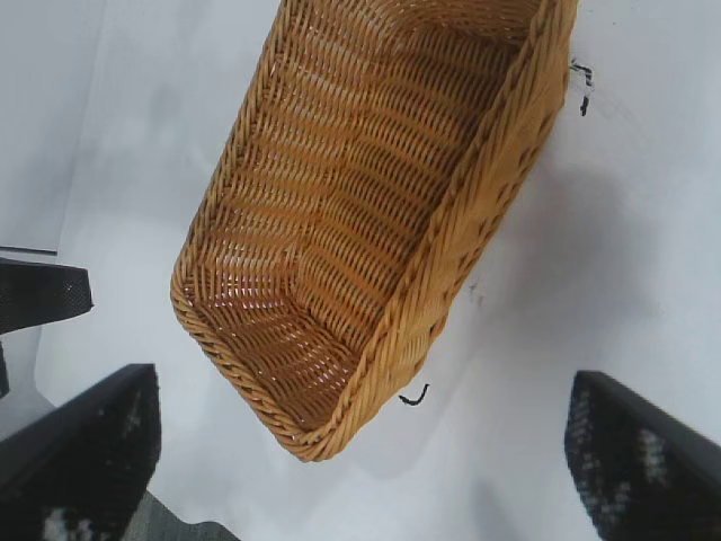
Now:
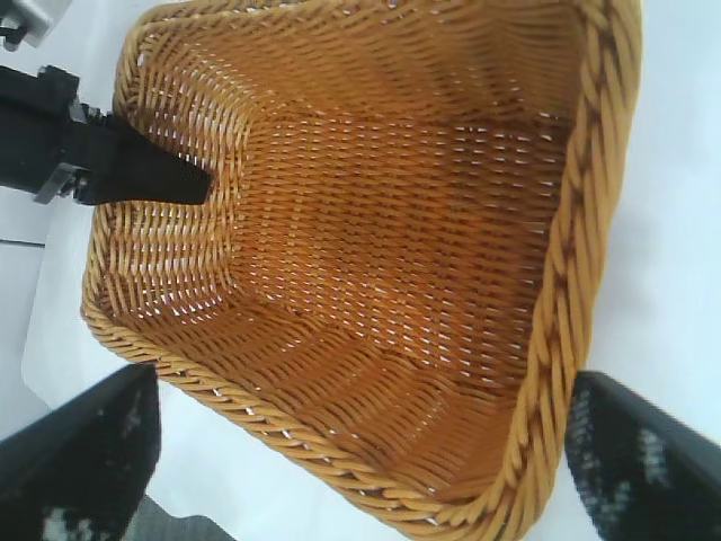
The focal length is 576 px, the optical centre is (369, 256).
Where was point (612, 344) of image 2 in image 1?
[626, 348]
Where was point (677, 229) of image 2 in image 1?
[690, 231]
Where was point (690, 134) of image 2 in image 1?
[701, 136]
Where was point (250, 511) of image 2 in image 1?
[263, 517]
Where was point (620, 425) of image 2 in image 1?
on the gripper
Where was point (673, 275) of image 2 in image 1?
[686, 278]
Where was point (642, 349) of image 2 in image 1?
[657, 353]
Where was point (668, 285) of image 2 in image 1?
[682, 288]
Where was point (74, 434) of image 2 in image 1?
on the gripper
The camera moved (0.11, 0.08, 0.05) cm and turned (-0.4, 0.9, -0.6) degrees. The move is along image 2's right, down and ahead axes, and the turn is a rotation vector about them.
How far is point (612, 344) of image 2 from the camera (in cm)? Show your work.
Same point in image 1: (626, 348)
Lens distortion: small
Corrected for the turn = (626, 348) rotated by (0.4, -0.9, 0.6) degrees = (614, 346)
Shift in x = 614 - 612 = 2 px, too small to triangulate
Depth ≈ 30.1 cm
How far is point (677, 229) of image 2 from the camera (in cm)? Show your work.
Same point in image 1: (690, 231)
Lens distortion: small
Corrected for the turn = (690, 231) rotated by (0.4, -0.9, 0.6) degrees = (679, 230)
Shift in x = 679 - 677 = 2 px, too small to triangulate
Depth ≈ 28.7 cm
